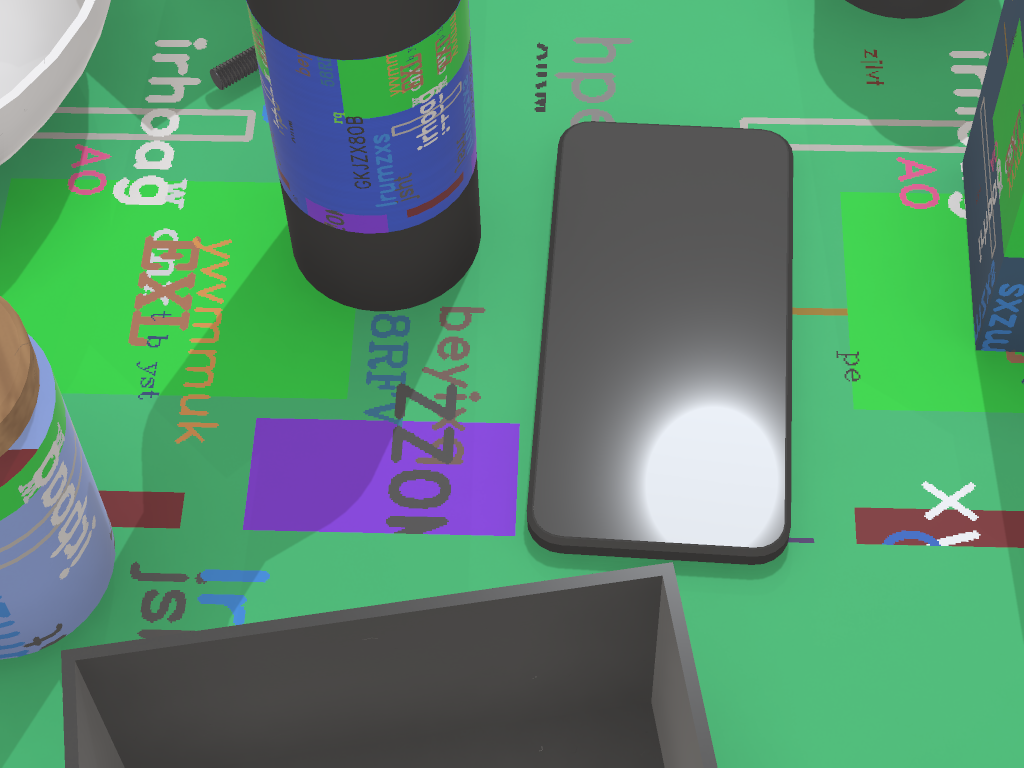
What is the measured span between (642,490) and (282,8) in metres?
0.170

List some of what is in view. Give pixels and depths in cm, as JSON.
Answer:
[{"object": "phone", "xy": [666, 346], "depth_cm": 61.4}]

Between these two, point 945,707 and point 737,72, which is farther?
point 737,72

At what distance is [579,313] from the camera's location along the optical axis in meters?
0.621

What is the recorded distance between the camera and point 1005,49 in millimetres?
591

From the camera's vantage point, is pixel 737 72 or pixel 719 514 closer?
pixel 719 514

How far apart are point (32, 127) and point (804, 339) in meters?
0.242

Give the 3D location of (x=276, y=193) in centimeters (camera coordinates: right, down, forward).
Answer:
(-7.6, -6.1, 65.9)

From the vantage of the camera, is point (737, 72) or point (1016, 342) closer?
point (1016, 342)

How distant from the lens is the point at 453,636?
1.660 feet

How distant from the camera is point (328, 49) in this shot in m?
0.534

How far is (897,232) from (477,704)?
0.212 meters

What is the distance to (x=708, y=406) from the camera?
23.71 inches

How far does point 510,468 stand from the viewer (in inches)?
23.69

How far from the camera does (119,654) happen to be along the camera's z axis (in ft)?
1.598

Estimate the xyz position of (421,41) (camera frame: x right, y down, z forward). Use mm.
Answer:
(-24, -90, 539)

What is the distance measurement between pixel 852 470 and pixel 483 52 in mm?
197

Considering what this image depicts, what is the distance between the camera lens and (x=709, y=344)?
0.614 m
